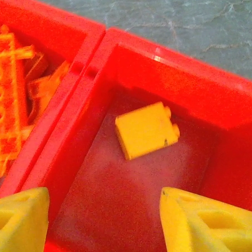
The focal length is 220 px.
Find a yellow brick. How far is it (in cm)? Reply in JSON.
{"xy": [147, 130], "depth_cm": 16.4}
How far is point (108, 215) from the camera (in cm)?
17.9
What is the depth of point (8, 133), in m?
0.158
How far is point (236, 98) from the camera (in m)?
0.130
